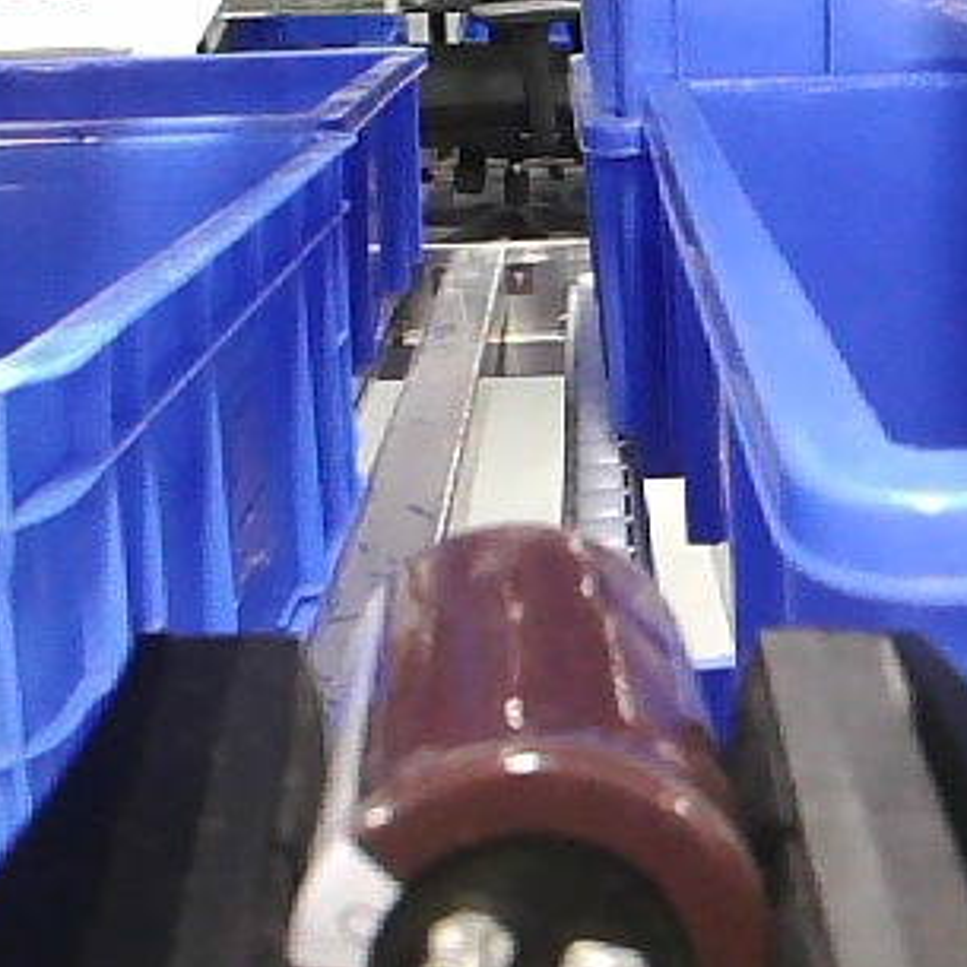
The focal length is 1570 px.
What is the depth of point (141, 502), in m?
0.369
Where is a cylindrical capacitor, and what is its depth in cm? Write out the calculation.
Location: (527, 927)
Endpoints: (324, 829), (733, 829)
Size in pixels = 733 - 324 = 409 px
Real size ~ 2.4 cm
Distance from the camera = focal length * real size / size in pixels = 1570 * 2.4 / 409 = 9.2 cm
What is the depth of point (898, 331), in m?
0.681
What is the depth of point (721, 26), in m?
0.690
